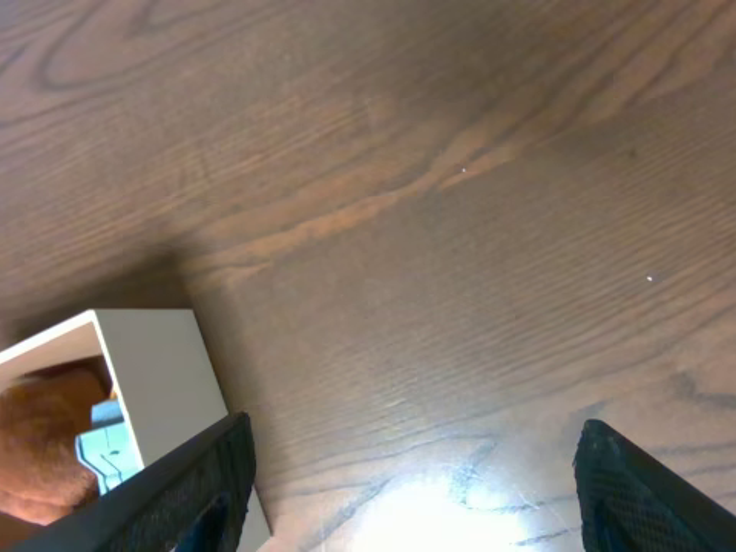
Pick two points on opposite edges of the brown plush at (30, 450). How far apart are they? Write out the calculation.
Physical size ≈ 9.1 cm
Edge pixels: (25, 519), (36, 380)
Size in pixels = √((36 − 25)² + (519 − 380)²) = 139 px
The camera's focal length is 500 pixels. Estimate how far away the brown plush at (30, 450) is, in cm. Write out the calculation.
Depth = focal length × physical size ÷ size in pixels = 500 × 9.1 ÷ 139 = 32.7 cm
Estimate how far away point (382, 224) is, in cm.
37.4
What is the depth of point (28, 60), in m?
0.45
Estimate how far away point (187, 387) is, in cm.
34.9
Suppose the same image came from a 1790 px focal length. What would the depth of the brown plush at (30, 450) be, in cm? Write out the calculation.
Depth = focal length × physical size ÷ size in pixels = 1790 × 9.1 ÷ 139 = 117.2 cm
